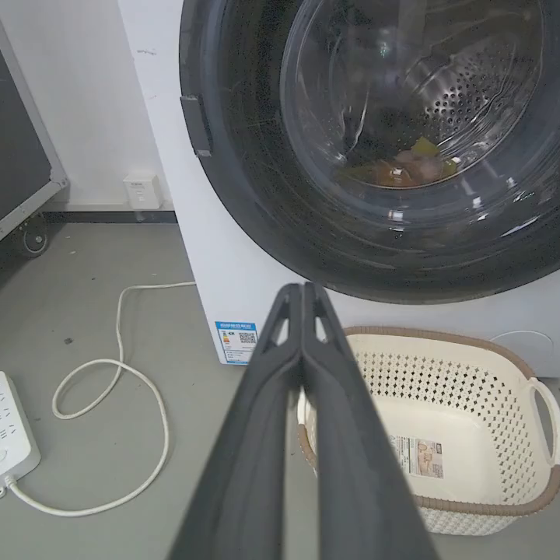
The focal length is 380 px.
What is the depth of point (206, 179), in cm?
46.3
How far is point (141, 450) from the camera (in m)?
0.61
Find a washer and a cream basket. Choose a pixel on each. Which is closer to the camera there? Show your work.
Washer: at (428, 152), depth ≈ 45.0 cm
Cream basket: at (453, 386), depth ≈ 60.1 cm
Comparison: 45.0 < 60.1
Closer: washer
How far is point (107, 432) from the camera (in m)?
0.64
